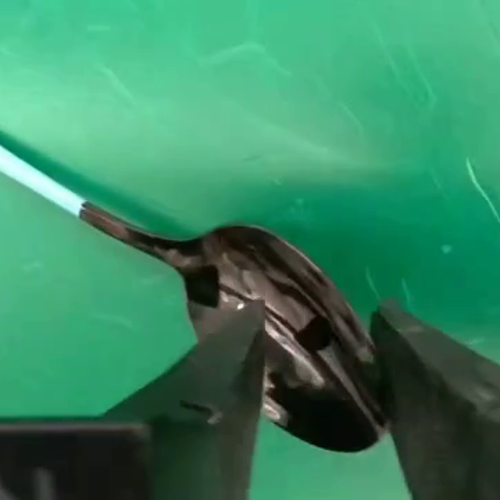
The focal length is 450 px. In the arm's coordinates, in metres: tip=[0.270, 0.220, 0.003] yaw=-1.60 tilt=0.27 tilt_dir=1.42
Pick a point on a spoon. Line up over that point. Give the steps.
Spoon: pixel (239, 265)
Going straight down, the gripper lands at: (329, 323)
Error right in the picture: about -0.020 m
Error up in the picture: about 0.014 m
Picture right, in the arm's axes = (cos(yaw), sin(yaw)) = (cos(-1.60), sin(-1.60)) = (-0.029, -1.000)
Picture up, in the arm's axes = (-sin(yaw), cos(yaw)) = (1.000, -0.029)
Move = error right * picture right + error up * picture up = -0.020 * (-0.029, -1.000) + 0.014 * (1.000, -0.029) = (0.015, 0.020) m
Target = tip + move = (0.270, 0.220) + (0.015, 0.020) = (0.285, 0.240) m
Length of the move = sqrt(0.015^2 + 0.020^2) = 0.025 m
Already lined up (within 0.02 m)? 0.025 >= 0.02, so no
